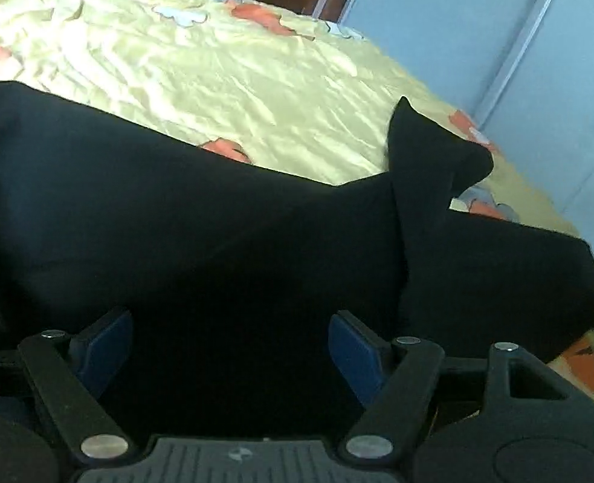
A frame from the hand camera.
The depth of the point at x=34, y=295 is 0.135 m.
The Euclidean distance from the point at x=34, y=295 to the point at x=408, y=24 measures 1.326 m.
The point at x=179, y=354 and the point at x=483, y=123 differ in depth, and the closer of them is the point at x=179, y=354.
In camera coordinates, the point at x=221, y=480 has a depth of 0.054 m.
From where the picture was taken, the point at x=473, y=18 is about 0.990 m away.
Between the point at x=408, y=24 and the point at x=530, y=21, the one lying at greater depth is the point at x=408, y=24.
A straight line from the point at x=473, y=18 to the point at x=483, y=123 would be 0.289 m long.
